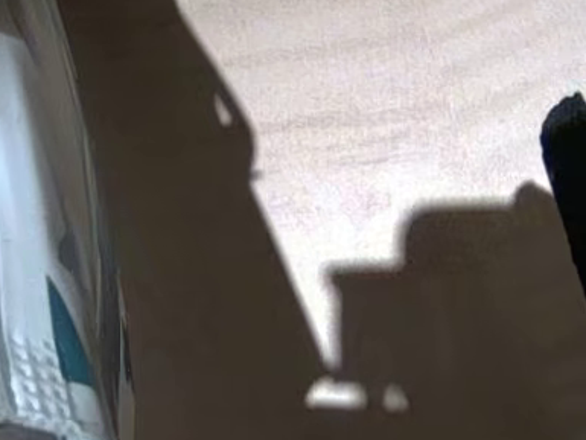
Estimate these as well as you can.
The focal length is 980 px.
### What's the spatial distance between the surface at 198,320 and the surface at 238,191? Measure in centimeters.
around 3cm

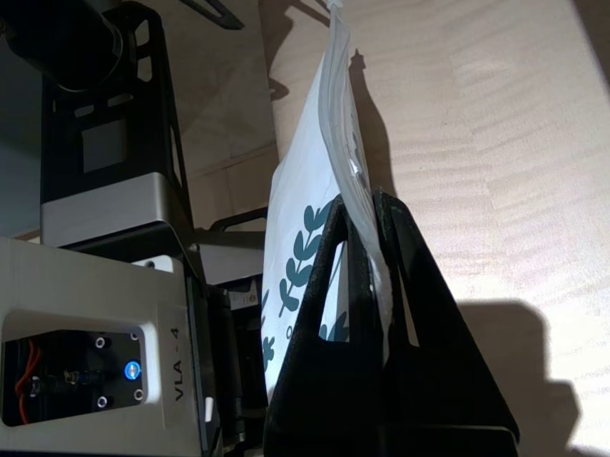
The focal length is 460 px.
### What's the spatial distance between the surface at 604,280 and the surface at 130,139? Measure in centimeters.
around 44cm

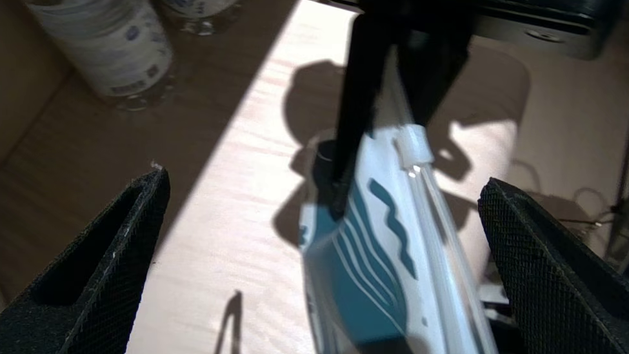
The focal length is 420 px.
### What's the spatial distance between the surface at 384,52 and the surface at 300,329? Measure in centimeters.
around 18cm

